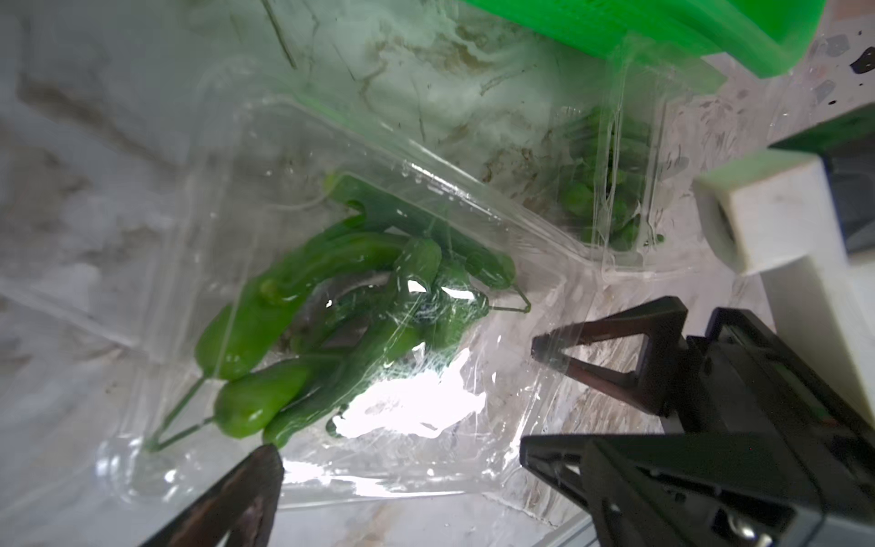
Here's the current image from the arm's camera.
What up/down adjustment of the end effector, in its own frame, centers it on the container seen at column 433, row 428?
down: 96 mm
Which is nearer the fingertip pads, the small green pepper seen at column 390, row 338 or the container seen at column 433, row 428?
small green pepper
